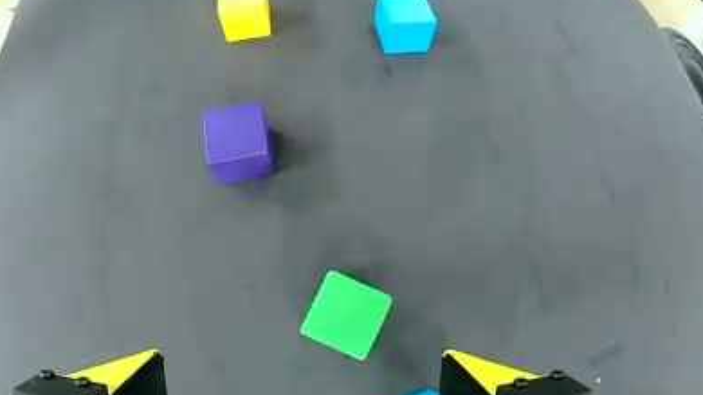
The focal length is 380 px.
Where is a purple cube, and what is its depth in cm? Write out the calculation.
Position in the image: (238, 150)
Endpoints: (206, 149), (270, 137)
Span in the image = sqrt((270 - 206)^2 + (149 - 137)^2) = 65 px
True span: about 3.2 cm
Depth = focal length * true span / span in the image = 380 * 3.2 / 65 = 18.7 cm
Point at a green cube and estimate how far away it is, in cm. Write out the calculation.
Position in the image: (346, 316)
Endpoints: (315, 300), (378, 330)
Span in the image = sqrt((378 - 315)^2 + (330 - 300)^2) = 70 px
True span: about 2.9 cm
Depth = focal length * true span / span in the image = 380 * 2.9 / 70 = 15.7 cm
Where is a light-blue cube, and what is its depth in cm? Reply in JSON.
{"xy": [406, 20], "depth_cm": 19.7}
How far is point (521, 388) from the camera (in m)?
0.070
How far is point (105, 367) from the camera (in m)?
0.081
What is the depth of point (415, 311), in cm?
18.4
